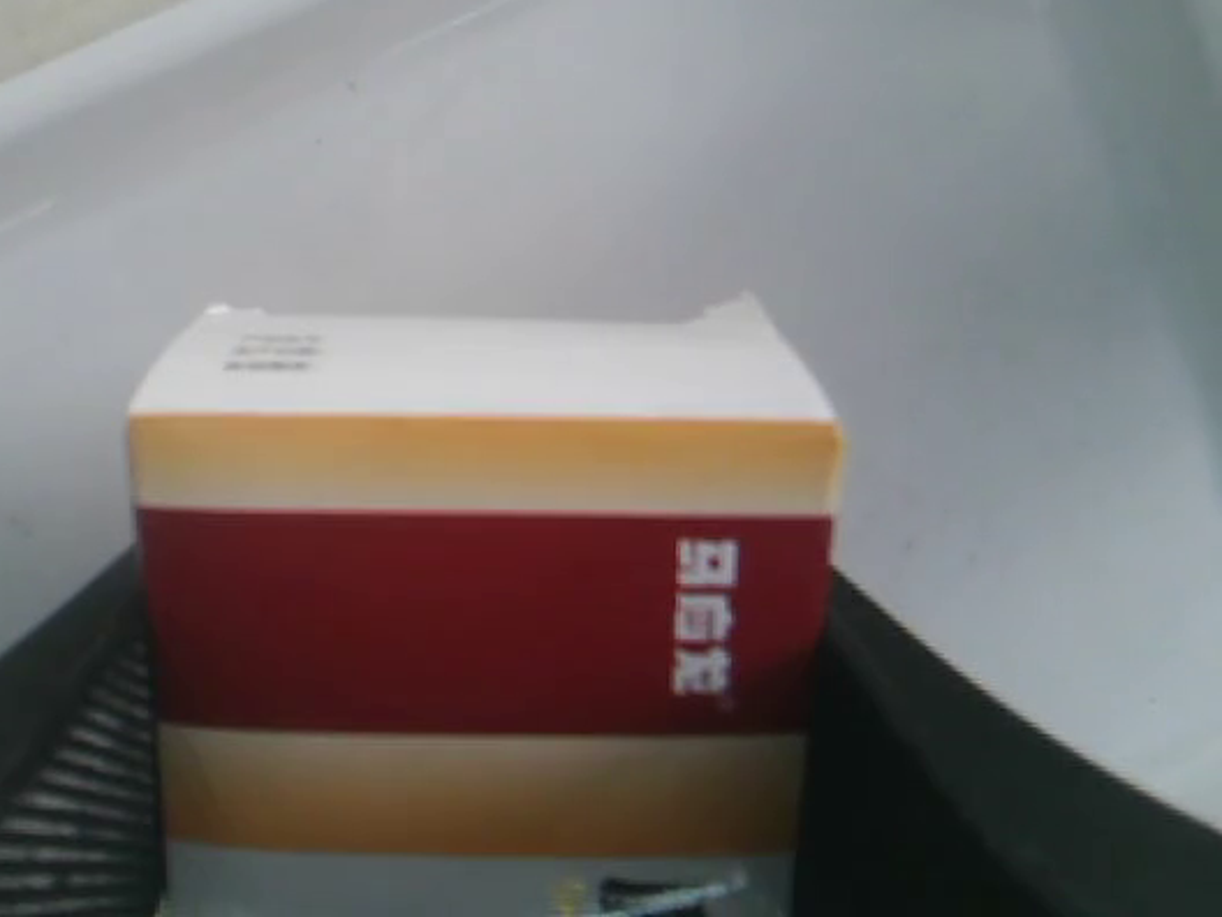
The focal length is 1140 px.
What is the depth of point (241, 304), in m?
0.161
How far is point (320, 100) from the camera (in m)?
0.161
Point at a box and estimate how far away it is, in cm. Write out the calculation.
Location: (489, 580)
Opposite edges: (151, 615), (822, 606)
Size in pixels = sqrt((822 - 151)^2 + (615 - 606)^2) = 671 px
True size: about 5.6 cm
Distance from the camera = focal length * true size / size in pixels = 1140 * 5.6 / 671 = 9.5 cm
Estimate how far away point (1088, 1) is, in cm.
18.0
